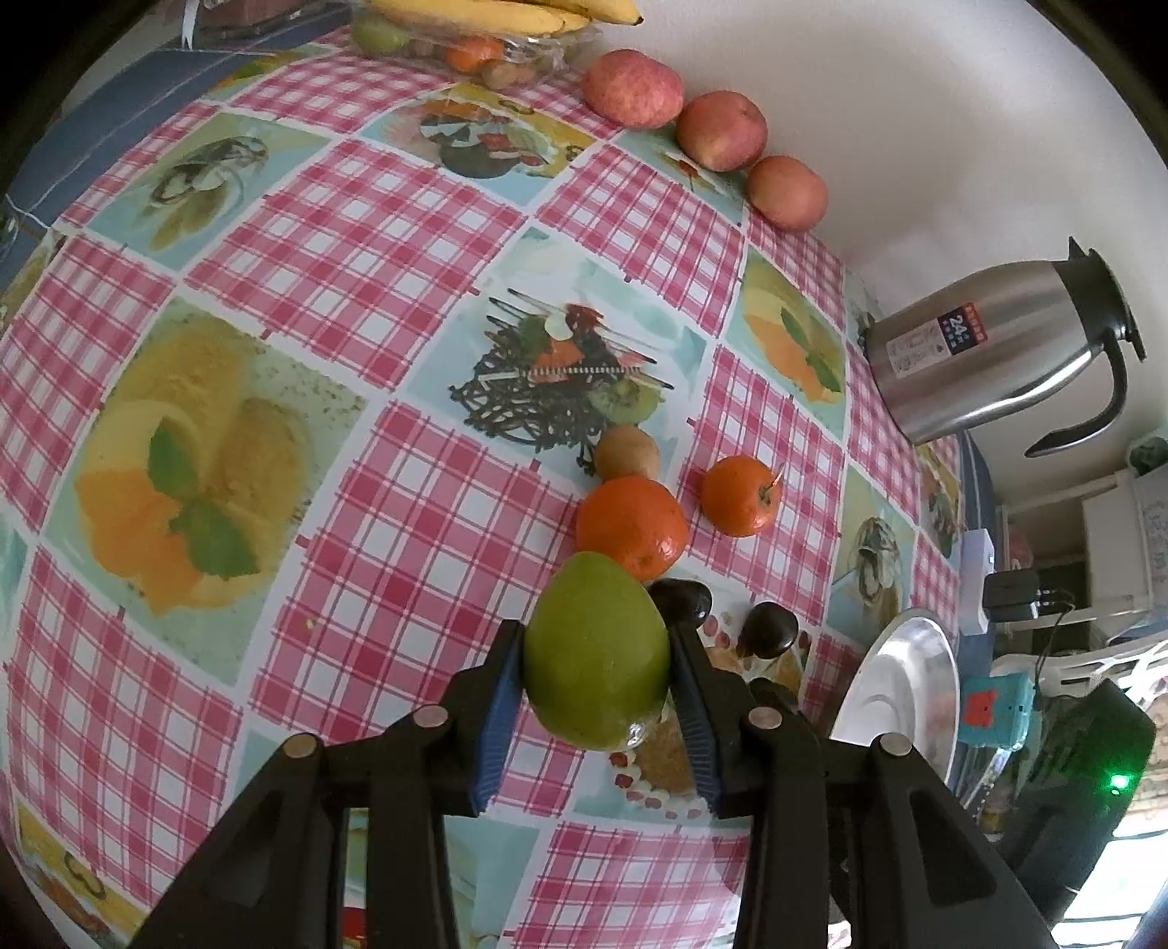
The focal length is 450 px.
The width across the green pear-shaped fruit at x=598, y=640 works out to 34 mm.
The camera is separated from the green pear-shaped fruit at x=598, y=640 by 97 mm.
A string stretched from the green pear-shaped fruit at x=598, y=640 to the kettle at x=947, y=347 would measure 363 mm.
